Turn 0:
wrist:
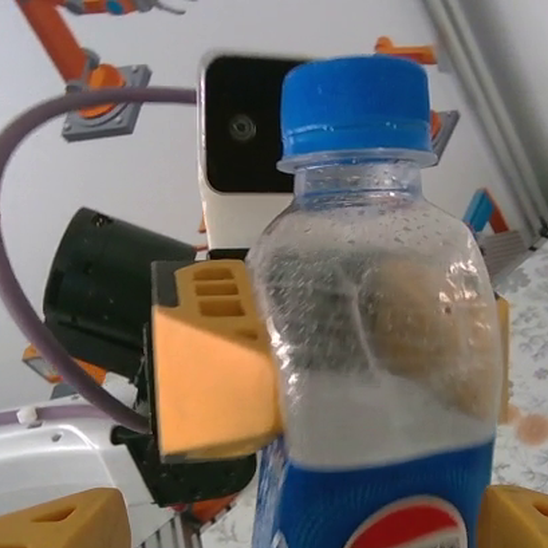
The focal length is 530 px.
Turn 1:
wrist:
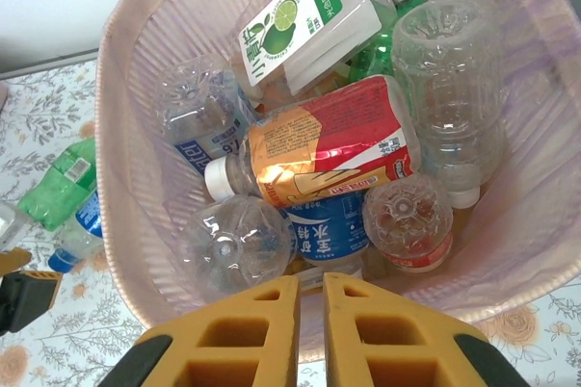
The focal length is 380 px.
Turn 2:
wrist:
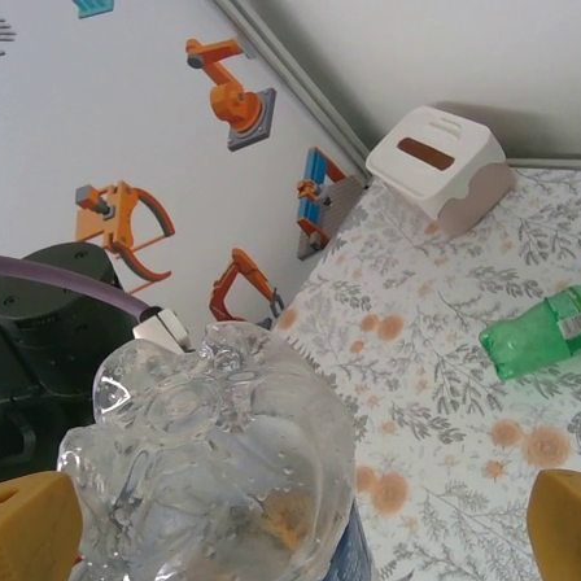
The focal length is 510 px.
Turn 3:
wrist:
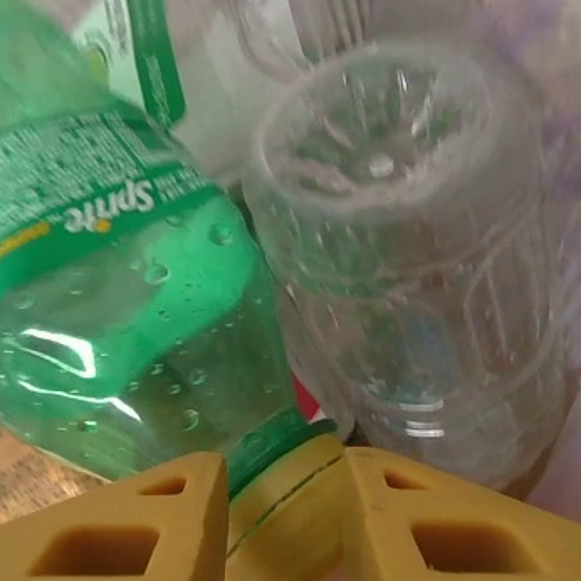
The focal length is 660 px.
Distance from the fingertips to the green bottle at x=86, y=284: 2 in.
